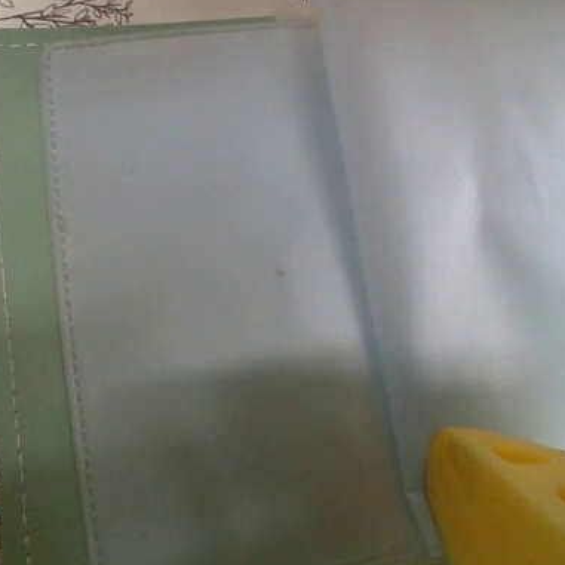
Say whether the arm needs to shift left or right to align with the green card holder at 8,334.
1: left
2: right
1
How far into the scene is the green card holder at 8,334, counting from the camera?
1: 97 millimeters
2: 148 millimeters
1
